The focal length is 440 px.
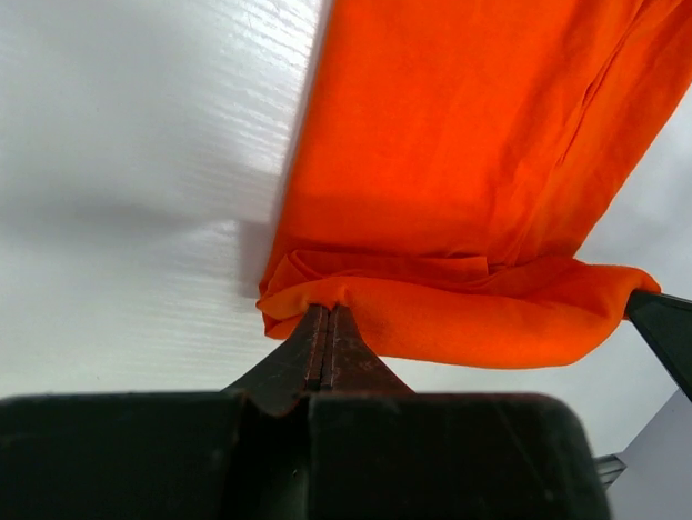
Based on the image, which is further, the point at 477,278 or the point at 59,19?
the point at 477,278

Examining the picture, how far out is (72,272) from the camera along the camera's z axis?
0.15 m

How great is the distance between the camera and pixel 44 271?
0.473ft

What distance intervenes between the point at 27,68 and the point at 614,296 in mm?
253

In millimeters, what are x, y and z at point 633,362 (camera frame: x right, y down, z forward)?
(314, 112, 467)

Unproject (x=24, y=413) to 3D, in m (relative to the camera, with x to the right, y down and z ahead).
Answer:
(-0.025, 0.012, 0.033)

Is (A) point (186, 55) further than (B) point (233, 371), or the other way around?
(B) point (233, 371)

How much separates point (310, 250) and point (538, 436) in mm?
155

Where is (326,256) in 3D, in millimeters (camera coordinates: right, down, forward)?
(-8, -2, 185)

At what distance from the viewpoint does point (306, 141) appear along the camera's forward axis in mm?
161

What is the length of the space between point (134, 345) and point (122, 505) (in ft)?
0.53

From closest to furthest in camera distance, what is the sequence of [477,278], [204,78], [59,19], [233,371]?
[59,19] → [204,78] → [233,371] → [477,278]

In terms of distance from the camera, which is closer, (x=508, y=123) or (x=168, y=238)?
(x=168, y=238)

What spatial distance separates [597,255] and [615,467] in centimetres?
56.4

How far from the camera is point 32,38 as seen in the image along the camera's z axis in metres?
0.11

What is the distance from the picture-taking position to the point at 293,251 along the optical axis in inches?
7.03

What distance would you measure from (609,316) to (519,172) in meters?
0.09

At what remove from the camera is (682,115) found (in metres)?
0.27

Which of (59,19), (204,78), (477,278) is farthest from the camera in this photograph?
(477,278)

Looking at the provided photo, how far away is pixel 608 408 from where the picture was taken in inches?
20.02

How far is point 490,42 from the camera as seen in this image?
0.570ft

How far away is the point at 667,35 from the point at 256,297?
0.24 metres

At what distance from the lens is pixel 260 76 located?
144mm
